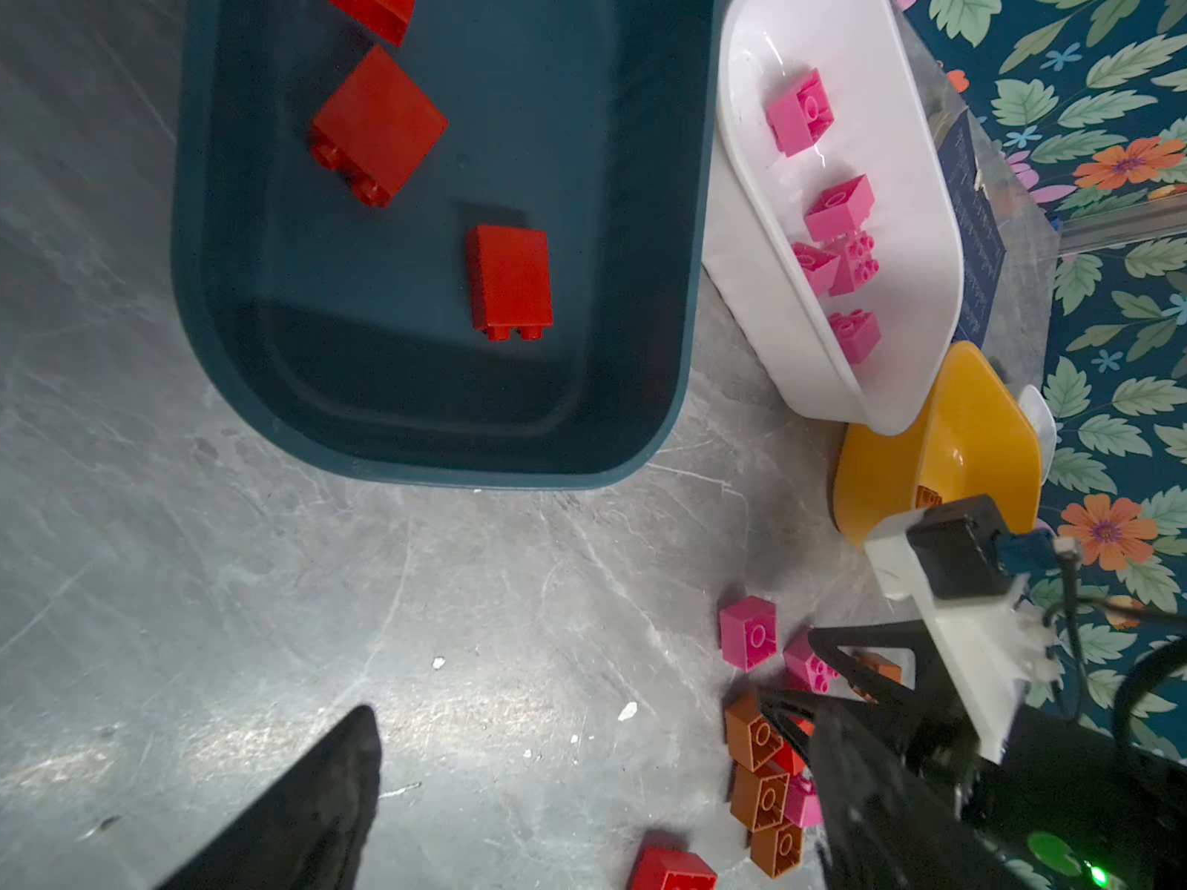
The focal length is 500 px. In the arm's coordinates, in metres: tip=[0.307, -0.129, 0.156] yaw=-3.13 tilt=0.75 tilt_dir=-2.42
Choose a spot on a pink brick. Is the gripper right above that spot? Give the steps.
Pink brick: pixel (751, 619)
Where the gripper would land: (416, 574)
Error right in the picture ≈ 0.191 m
Error up in the picture ≈ -0.050 m
Picture right, in the arm's axes = (cos(yaw), sin(yaw)) = (cos(-3.13), sin(-3.13)) = (-1.000, -0.012)
Picture up, in the arm's axes = (-sin(yaw), cos(yaw)) = (0.012, -1.000)
Move = error right * picture right + error up * picture up = 0.191 * (-1.000, -0.012) + (-0.050) * (0.012, -1.000) = (-0.192, 0.048) m
Goal = tip + move = (0.307, -0.129) + (-0.192, 0.048) = (0.115, -0.081) m
Length of the move = sqrt((-0.192)^2 + 0.048^2) = 0.198 m
Lined up (within 0.02 m)? 0.198 >= 0.02, so no
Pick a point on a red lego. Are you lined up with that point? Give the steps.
Red lego: pixel (380, 124)
Where the gripper would land: (416, 574)
Error right in the picture ≈ -0.018 m
Error up in the picture ≈ 0.160 m
Picture right, in the arm's axes = (cos(yaw), sin(yaw)) = (cos(-3.13), sin(-3.13)) = (-1.000, -0.012)
Picture up, in the arm's axes = (-sin(yaw), cos(yaw)) = (0.012, -1.000)
Move = error right * picture right + error up * picture up = -0.018 * (-1.000, -0.012) + 0.160 * (0.012, -1.000) = (0.020, -0.160) m
Goal = tip + move = (0.307, -0.129) + (0.020, -0.160) = (0.327, -0.289) m
Length of the move = sqrt(0.020^2 + (-0.160)^2) = 0.161 m
Lined up (within 0.02 m)? 0.161 >= 0.02, so no
